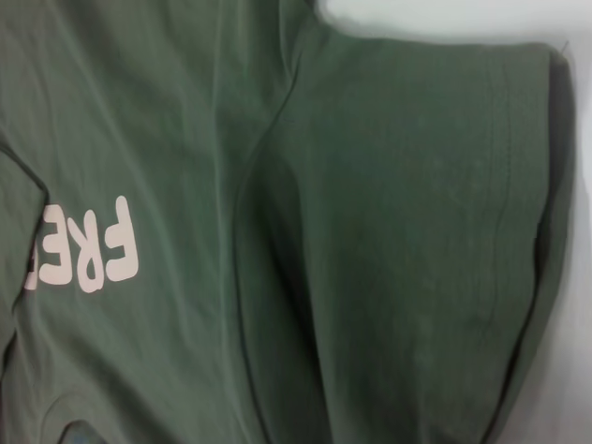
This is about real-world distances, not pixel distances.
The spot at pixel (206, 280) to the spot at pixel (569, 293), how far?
0.165 m.
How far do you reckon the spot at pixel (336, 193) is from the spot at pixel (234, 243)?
0.046 m.
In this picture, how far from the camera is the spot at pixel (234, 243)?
0.227 m.
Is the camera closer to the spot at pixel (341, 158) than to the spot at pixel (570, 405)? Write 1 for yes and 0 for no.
0
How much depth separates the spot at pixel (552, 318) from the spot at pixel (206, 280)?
0.101 m.
